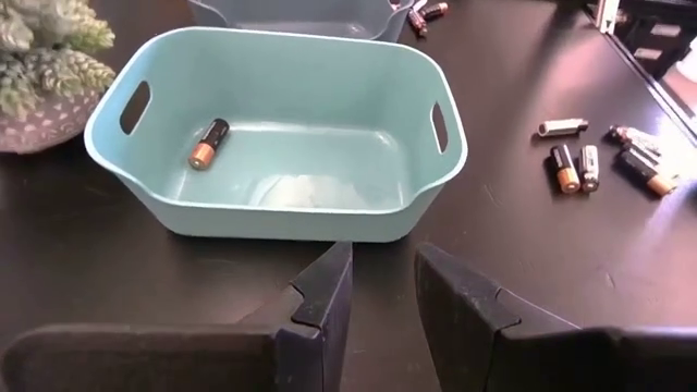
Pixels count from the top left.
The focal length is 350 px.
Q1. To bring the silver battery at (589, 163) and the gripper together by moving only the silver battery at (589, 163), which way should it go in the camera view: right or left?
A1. left

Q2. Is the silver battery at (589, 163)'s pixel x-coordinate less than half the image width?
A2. no

